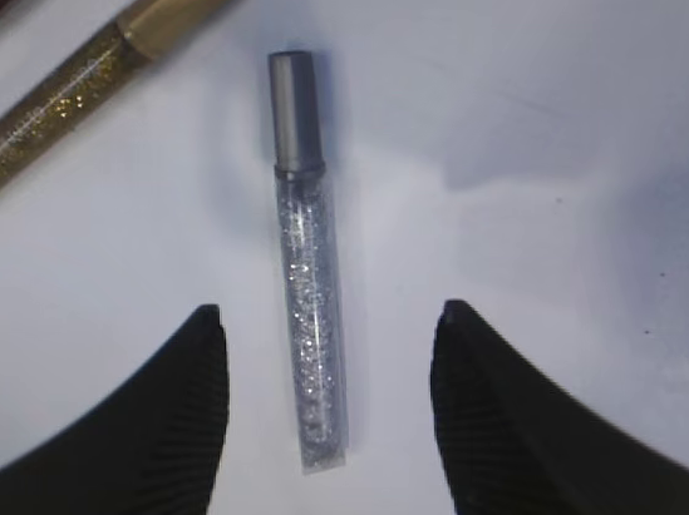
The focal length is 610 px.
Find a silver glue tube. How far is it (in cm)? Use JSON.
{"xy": [306, 301], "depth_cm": 17.2}
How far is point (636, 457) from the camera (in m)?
0.069
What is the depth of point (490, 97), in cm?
16.0
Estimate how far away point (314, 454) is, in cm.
18.9
